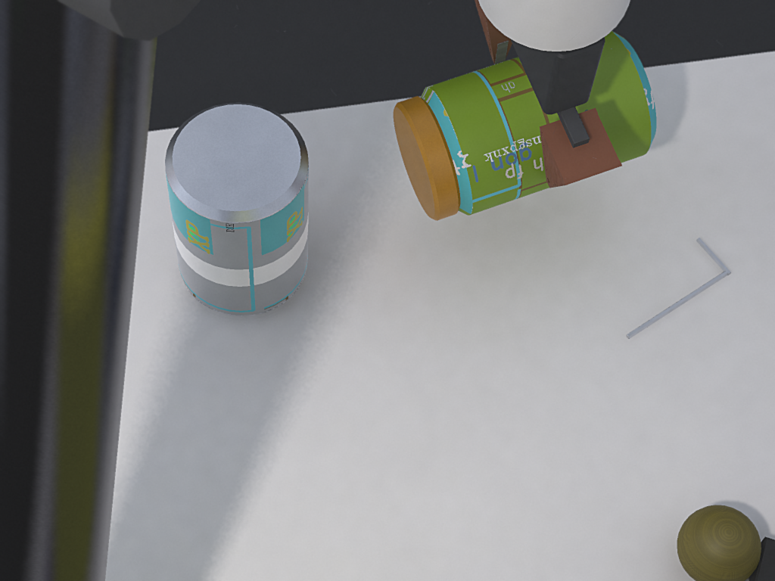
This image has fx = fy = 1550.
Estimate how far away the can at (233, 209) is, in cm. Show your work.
True span ≈ 7.1 cm
Opposite edges: (171, 209), (307, 209)
Apparent span = 307 - 171 = 136 px
Depth = focal length * true span / apparent span = 1550 * 7.1 / 136 = 80.9 cm
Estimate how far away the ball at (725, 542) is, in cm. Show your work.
True span ≈ 4.2 cm
Opposite edges: (676, 542), (760, 542)
Apparent span = 760 - 676 = 84 px
Depth = focal length * true span / apparent span = 1550 * 4.2 / 84 = 77.5 cm
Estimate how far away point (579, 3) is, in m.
0.666
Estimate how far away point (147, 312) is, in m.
0.875
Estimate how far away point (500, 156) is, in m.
0.823
